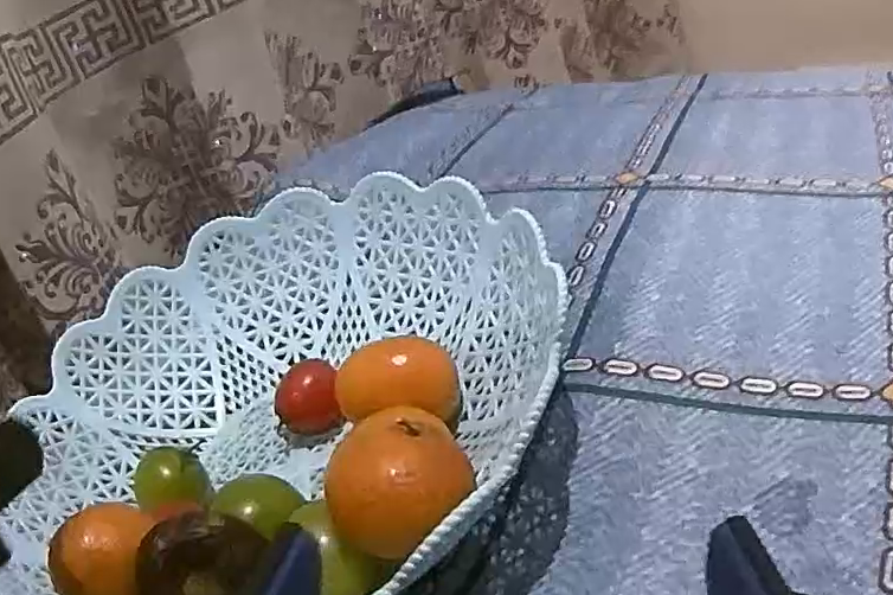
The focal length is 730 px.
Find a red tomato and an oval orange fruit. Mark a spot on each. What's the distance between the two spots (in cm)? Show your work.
Red tomato: at (306, 392), depth ~ 25.5 cm
Oval orange fruit: at (398, 473), depth ~ 17.1 cm
Offset in the image plane ~ 4.9 cm
Depth offset = 25.5 - 17.1 = 8.4 cm
Distance = sqrt(offset in the image plane**2 + depth offset**2) = sqrt(4.9**2 + 8.4**2) = 9.7 cm
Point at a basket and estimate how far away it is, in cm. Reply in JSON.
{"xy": [187, 356], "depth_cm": 29.4}
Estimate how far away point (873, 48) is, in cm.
92.0
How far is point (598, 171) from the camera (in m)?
0.362
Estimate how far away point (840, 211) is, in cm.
28.8
